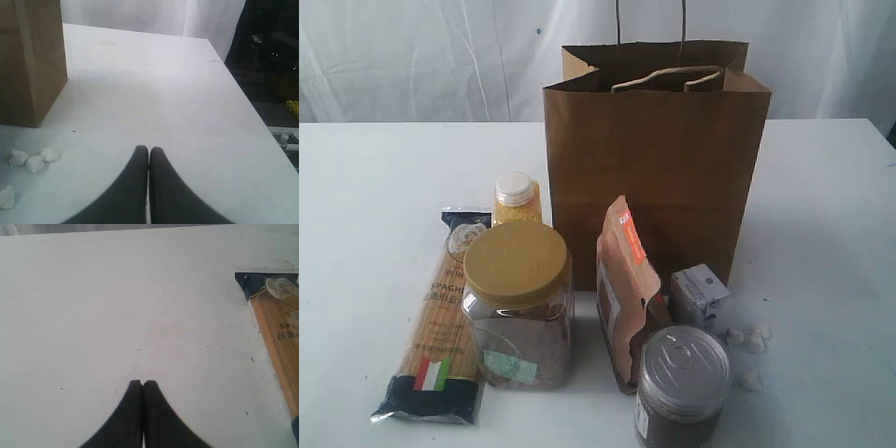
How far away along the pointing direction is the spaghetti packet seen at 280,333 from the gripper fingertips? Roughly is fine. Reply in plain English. 18 cm ahead.
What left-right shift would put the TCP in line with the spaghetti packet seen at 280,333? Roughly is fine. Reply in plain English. It's 17 cm to the right.
